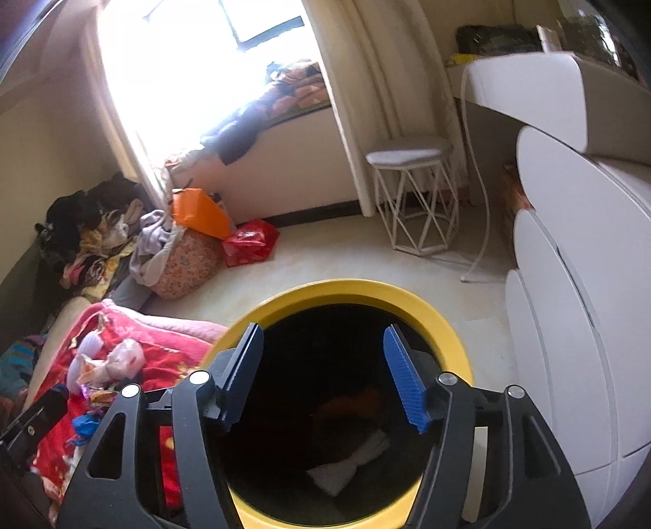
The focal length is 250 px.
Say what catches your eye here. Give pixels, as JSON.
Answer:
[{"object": "white dresser", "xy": [570, 326]}, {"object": "crumpled white paper", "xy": [350, 460]}]

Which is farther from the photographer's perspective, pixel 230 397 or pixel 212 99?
pixel 212 99

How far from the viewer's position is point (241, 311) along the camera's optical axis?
3.761ft

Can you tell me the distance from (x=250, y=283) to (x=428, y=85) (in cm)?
131.1

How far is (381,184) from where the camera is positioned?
3.181 feet

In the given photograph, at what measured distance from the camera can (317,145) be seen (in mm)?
1206

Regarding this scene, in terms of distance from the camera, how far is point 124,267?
1334 mm

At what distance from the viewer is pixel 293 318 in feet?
0.945

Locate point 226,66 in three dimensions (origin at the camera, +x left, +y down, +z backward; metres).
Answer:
(0.647, -1.338, -1.165)

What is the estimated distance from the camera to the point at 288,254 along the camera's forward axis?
4.543 ft

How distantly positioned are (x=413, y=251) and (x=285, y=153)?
86.0cm

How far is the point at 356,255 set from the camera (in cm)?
116.8

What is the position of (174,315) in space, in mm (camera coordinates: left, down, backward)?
(901, 293, -1293)

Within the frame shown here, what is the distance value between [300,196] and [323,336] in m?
1.275

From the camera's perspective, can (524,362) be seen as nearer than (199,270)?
Yes

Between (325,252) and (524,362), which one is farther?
(325,252)

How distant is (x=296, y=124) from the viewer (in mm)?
1144

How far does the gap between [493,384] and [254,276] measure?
3.964 feet
